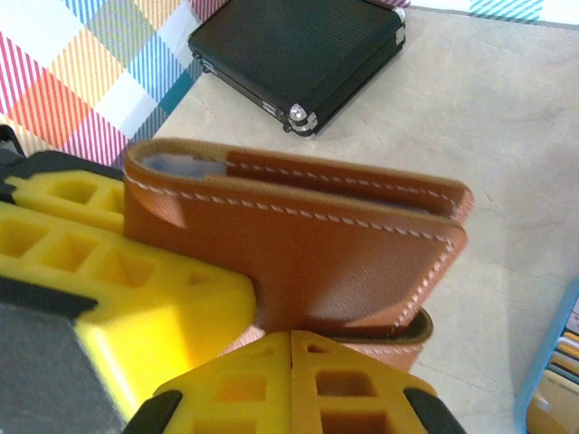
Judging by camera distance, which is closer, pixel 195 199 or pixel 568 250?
pixel 195 199

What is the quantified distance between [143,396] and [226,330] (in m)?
0.023

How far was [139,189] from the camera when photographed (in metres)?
0.073

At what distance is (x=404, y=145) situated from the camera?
0.450 m

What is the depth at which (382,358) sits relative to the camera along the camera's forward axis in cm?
9.5

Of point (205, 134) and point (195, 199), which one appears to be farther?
point (205, 134)

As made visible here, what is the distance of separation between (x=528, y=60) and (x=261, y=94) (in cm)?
34.4

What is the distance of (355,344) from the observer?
0.304ft

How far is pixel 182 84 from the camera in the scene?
2.319ft

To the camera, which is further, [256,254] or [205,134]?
[205,134]

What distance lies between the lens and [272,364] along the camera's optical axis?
2.85 inches

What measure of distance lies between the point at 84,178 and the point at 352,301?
0.080 meters

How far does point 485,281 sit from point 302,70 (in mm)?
339

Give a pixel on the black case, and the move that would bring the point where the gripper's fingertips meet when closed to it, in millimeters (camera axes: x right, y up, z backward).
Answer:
(299, 54), offset (19, 261, -396)

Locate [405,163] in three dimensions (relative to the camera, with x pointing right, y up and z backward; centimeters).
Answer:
(14.9, 6.8, -44.0)

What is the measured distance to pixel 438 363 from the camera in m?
0.343

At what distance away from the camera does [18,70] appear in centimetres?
48.9

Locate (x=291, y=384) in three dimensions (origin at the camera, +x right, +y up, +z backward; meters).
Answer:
(0.001, -0.030, -0.065)
